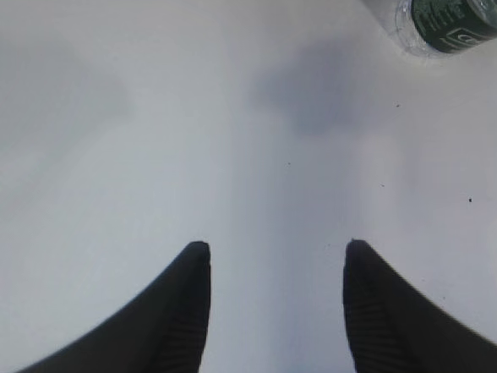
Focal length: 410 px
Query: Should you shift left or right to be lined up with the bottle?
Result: right
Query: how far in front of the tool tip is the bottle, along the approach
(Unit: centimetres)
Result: 16.3
